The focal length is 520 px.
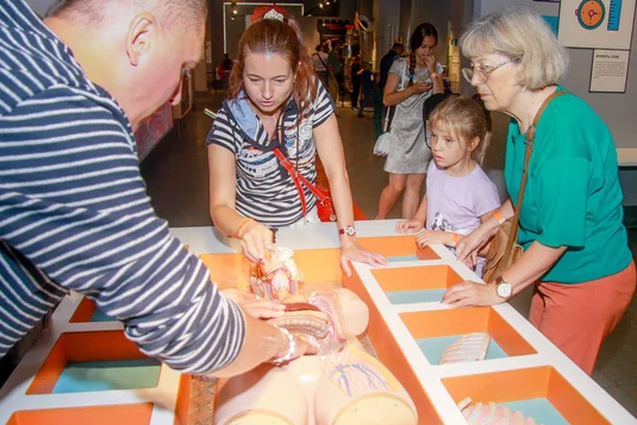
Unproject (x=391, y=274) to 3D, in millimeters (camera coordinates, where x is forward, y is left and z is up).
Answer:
(1682, -238, -202)

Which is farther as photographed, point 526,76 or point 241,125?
point 241,125

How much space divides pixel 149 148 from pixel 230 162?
523 cm

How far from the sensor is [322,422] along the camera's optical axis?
1039 mm

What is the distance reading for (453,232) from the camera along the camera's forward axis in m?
2.04

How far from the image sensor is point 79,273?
690 mm

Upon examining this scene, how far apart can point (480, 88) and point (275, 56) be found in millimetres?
661

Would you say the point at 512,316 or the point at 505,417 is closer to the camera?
the point at 505,417

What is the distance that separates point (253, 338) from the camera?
908 millimetres

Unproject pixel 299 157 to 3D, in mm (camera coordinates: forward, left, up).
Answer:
(1999, 74, 213)

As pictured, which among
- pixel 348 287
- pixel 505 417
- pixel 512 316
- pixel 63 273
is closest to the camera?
pixel 63 273

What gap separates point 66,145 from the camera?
0.64 metres

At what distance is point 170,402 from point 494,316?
2.92ft

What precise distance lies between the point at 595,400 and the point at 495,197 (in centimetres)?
136

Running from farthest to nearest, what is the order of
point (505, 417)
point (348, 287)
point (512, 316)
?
point (348, 287), point (512, 316), point (505, 417)

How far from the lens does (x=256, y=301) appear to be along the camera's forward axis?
4.10ft

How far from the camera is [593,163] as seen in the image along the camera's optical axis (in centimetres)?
139

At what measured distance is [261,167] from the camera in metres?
1.96

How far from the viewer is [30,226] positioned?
66 cm

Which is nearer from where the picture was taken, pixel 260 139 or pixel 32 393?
pixel 32 393

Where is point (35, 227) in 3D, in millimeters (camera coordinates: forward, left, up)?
(660, 358, -19)

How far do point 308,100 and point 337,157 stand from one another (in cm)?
25

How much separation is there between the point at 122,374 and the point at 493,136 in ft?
14.2
